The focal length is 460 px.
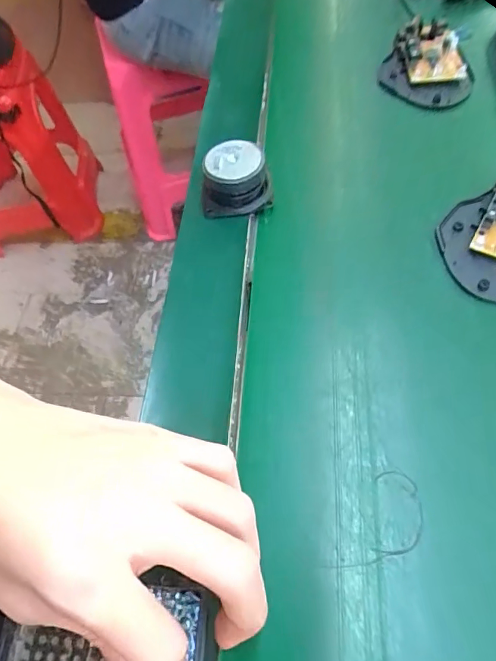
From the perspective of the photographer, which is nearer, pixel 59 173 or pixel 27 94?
pixel 27 94

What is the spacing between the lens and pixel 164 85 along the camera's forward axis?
38.48 inches

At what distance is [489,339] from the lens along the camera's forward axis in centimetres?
27.4

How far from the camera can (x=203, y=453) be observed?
199mm

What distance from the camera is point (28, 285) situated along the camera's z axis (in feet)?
4.256

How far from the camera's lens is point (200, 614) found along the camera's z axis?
7.67 inches

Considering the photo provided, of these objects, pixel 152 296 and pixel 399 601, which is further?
pixel 152 296

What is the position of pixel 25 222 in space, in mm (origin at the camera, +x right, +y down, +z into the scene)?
(-631, -306, 1314)

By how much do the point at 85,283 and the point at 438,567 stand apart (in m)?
1.205

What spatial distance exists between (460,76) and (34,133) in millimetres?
1069

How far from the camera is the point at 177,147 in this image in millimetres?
1431

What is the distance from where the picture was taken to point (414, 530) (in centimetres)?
21.9

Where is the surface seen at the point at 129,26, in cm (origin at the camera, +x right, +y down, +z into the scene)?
(-21.5, -55.5, 84.7)

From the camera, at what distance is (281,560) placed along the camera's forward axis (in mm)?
220

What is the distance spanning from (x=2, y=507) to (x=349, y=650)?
0.152 meters

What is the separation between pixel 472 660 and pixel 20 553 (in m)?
0.183

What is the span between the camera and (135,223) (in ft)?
4.661

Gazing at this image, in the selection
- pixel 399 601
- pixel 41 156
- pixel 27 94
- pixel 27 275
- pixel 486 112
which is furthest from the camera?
pixel 27 275

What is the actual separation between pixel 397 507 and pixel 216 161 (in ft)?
0.791

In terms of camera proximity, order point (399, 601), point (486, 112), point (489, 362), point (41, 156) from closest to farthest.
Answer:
point (399, 601) < point (489, 362) < point (486, 112) < point (41, 156)

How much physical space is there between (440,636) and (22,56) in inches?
53.88

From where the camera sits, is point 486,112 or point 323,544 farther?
point 486,112

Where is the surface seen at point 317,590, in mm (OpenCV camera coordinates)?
(32, 118, 210)
